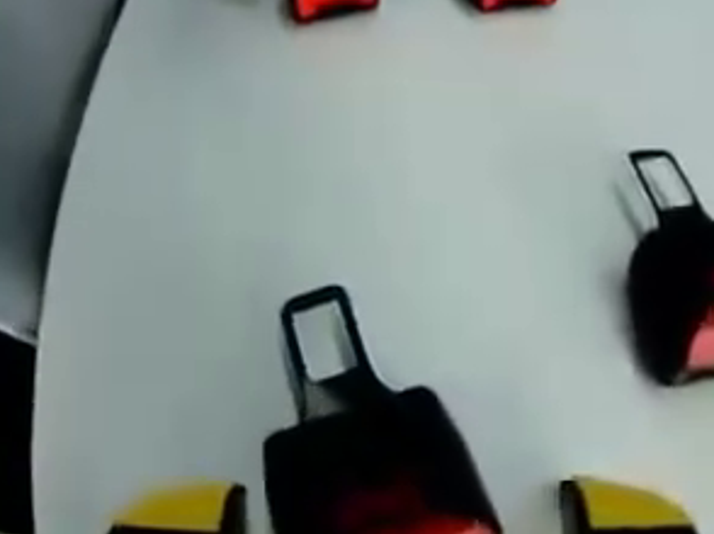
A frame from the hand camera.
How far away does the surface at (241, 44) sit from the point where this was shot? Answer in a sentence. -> From where the picture was taken, the surface at (241, 44) is about 0.266 m away.
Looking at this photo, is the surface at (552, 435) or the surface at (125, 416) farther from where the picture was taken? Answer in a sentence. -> Ranking the surface at (552, 435) and the surface at (125, 416) by depth, the farther comes out as the surface at (125, 416).
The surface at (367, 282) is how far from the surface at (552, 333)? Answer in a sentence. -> The surface at (367, 282) lies at a distance from the surface at (552, 333) of about 0.061 m.
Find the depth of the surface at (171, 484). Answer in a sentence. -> The surface at (171, 484) has a depth from the camera of 0.136 m.
